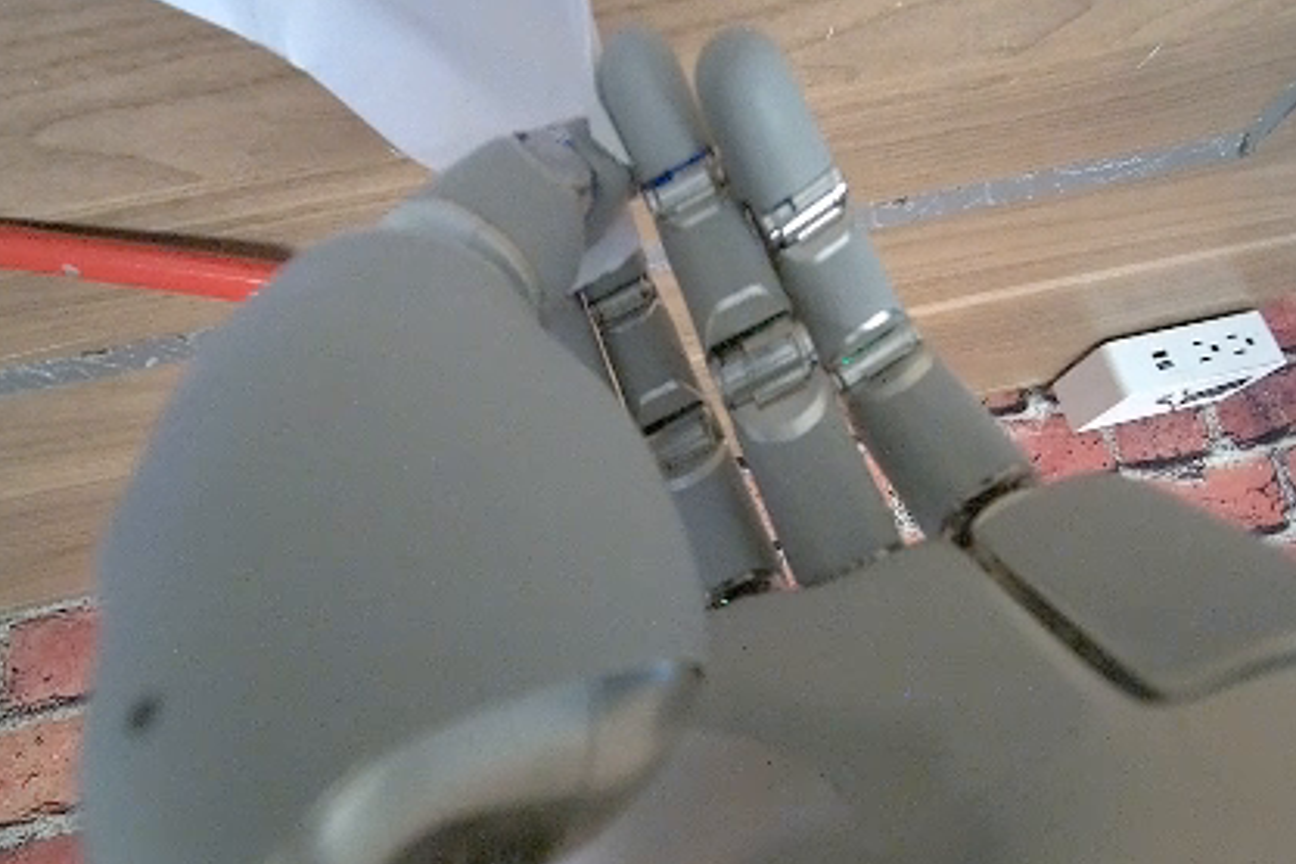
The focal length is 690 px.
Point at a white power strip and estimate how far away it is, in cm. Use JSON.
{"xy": [1182, 368], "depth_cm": 53.8}
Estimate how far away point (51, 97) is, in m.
0.18
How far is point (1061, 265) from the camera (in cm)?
41.4
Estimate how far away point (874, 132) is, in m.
0.27
